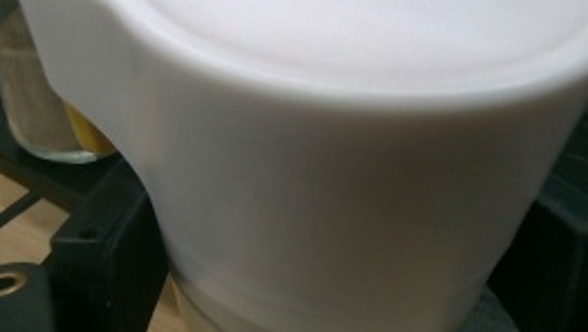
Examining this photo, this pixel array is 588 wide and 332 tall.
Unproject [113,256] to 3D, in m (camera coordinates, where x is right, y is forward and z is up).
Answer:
(-0.026, 0.070, -0.013)

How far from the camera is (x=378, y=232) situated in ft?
0.201

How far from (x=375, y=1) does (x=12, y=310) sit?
62 mm

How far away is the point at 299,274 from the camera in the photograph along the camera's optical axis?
6.7 cm

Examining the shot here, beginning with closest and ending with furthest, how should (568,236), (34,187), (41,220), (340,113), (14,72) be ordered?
(340,113), (568,236), (14,72), (34,187), (41,220)

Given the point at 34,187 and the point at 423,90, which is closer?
the point at 423,90

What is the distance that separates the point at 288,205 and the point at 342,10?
25 mm

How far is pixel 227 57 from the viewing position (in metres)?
0.051

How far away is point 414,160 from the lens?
0.053 m

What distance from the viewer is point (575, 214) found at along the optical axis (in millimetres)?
78

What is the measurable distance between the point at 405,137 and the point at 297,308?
1.33 inches

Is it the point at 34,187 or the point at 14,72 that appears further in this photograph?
the point at 34,187

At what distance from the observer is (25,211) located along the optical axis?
1.330 feet

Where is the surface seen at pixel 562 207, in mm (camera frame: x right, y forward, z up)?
(42, 79, -7)

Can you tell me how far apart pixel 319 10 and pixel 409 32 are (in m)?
0.011

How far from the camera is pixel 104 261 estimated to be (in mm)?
69

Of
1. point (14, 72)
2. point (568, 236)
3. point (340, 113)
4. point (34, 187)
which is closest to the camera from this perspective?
point (340, 113)

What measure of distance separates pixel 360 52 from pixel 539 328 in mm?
59

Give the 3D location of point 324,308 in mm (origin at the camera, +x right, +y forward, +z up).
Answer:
(4, 72, -21)

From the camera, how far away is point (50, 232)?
1.291 ft

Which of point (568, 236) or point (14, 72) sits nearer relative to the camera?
point (568, 236)

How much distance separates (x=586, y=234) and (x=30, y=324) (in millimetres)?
78

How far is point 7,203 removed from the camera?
40.9 cm
